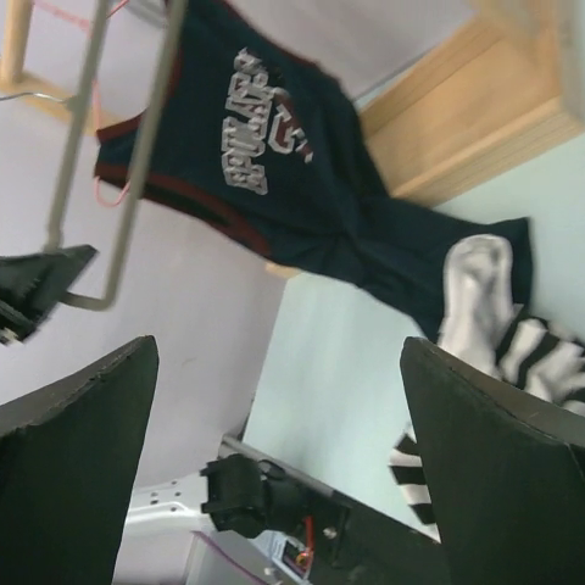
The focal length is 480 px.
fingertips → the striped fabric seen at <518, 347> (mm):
345
